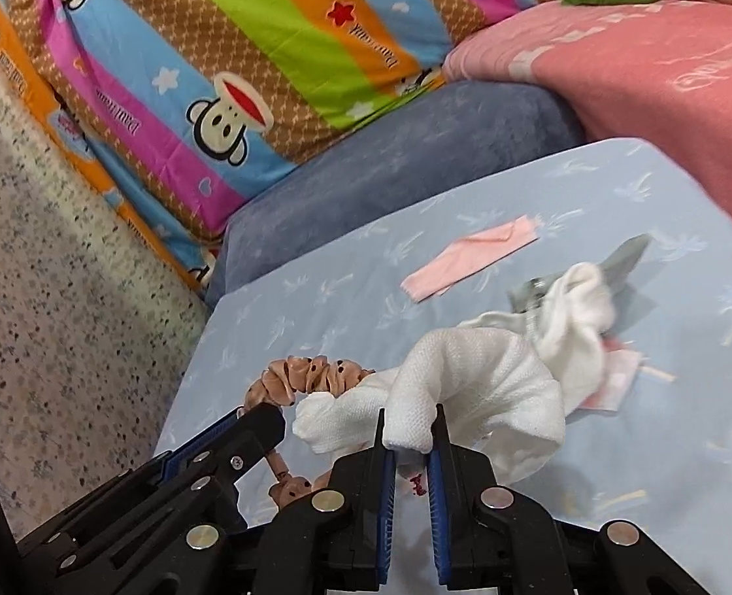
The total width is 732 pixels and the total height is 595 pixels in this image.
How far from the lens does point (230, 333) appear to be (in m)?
0.54

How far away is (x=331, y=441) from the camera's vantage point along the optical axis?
12.5cm

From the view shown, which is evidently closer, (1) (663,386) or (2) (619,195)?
(1) (663,386)

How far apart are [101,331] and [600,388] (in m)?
0.86

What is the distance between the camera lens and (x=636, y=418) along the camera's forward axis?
0.614ft

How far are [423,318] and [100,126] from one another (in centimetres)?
83.3

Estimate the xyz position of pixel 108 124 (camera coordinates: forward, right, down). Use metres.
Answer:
(0.706, -0.580, -0.388)

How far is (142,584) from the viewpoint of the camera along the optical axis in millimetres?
50

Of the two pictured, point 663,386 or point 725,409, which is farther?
point 663,386

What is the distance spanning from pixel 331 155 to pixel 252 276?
0.41 m

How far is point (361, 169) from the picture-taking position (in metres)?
0.74

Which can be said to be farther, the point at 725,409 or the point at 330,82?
the point at 330,82

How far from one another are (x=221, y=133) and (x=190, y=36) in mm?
254

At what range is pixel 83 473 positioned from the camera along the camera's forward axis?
19.26 inches

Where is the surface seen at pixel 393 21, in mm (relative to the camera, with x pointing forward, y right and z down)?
(807, 46, -664)

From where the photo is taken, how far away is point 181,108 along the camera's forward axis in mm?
777

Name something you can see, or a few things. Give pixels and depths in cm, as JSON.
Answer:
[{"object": "small pink-white wrapper", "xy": [615, 386], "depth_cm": 20.8}, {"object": "scrunchie", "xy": [312, 376], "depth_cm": 16.8}, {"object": "white sock", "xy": [475, 383], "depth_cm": 12.8}]

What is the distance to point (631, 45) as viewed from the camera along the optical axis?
462 millimetres
